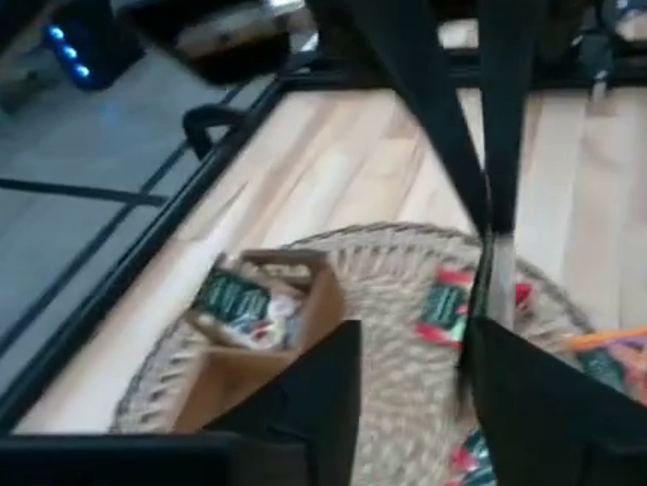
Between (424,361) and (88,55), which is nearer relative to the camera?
(424,361)

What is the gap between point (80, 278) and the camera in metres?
1.93

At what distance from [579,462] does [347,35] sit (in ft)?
0.41

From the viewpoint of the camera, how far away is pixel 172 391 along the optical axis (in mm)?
401

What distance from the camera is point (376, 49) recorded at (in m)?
0.13

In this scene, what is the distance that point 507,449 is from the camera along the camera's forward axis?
81mm

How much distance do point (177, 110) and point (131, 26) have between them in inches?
110.54

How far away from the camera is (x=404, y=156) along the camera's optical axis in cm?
54.2

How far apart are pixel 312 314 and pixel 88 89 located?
136.00 inches

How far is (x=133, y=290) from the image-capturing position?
0.51m

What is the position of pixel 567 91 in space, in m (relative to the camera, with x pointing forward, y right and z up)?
(0.537, 0.280, 0.174)

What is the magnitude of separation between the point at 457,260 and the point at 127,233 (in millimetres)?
1881

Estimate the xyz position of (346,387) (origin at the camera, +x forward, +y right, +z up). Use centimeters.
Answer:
(8.3, 0.4, -2.5)

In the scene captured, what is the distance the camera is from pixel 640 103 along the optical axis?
19.26 inches

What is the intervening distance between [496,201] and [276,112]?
603mm

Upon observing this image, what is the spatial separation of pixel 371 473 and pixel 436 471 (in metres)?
0.04

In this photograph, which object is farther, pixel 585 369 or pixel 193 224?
pixel 193 224

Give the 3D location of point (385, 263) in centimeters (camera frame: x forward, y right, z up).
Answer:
(43.1, 5.6, -1.8)

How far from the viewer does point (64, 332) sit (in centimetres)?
47.0

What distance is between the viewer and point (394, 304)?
0.40 m

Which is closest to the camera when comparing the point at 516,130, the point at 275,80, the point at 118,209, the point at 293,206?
the point at 516,130

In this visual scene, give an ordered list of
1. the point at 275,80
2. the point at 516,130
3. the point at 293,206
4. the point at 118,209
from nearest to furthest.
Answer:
the point at 516,130, the point at 293,206, the point at 275,80, the point at 118,209

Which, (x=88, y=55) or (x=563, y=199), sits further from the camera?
(x=88, y=55)
